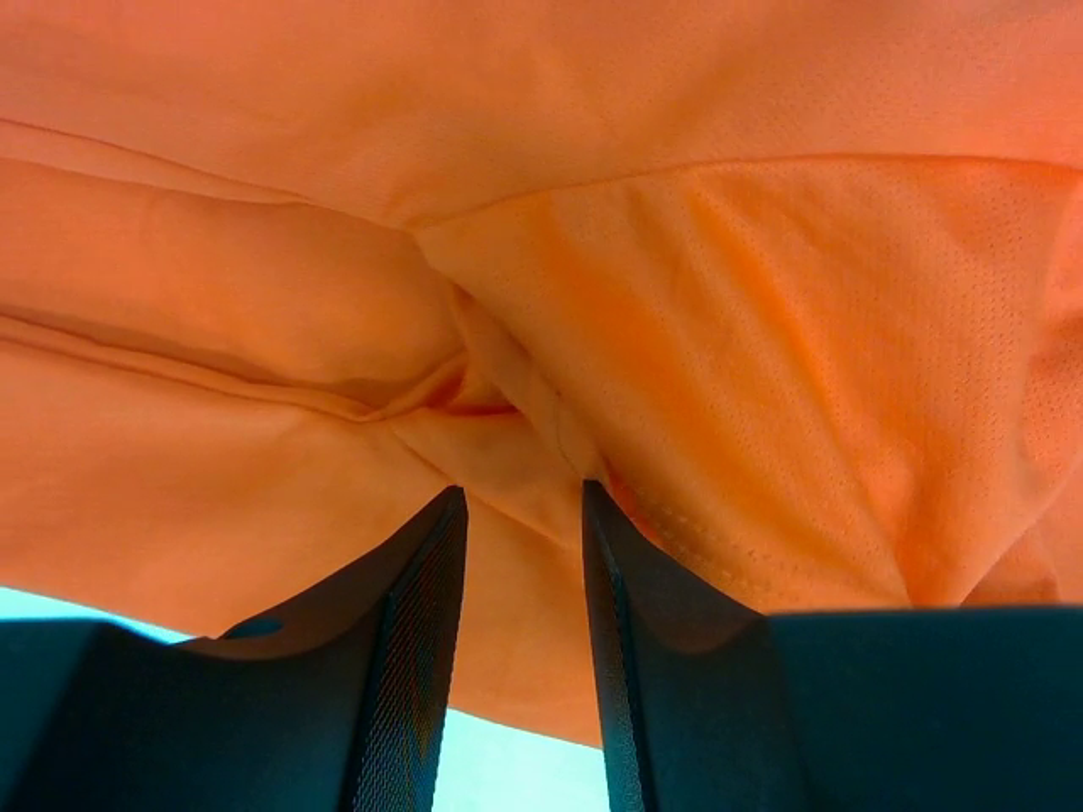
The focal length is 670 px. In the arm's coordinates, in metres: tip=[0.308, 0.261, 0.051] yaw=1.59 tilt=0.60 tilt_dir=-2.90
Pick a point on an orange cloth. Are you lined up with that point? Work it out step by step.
Orange cloth: at (735, 261)
Spot straight below the gripper: (537, 464)
Offset right in the picture ≈ 0.046 m
Offset up in the picture ≈ 0.050 m
Picture right, in the arm's axes = (cos(yaw), sin(yaw)) = (cos(1.59), sin(1.59)) = (-0.019, 1.000)
Picture up, in the arm's axes = (-sin(yaw), cos(yaw)) = (-1.000, -0.019)
Move = offset right * picture right + offset up * picture up = 0.046 * (-0.019, 1.000) + 0.050 * (-1.000, -0.019) = (-0.051, 0.045) m
Goal = tip + move = (0.308, 0.261) + (-0.051, 0.045) = (0.257, 0.306) m
Length of the move = sqrt((-0.051)^2 + 0.045^2) = 0.068 m
Lined up (within 0.02 m)? 0.068 >= 0.02, so no
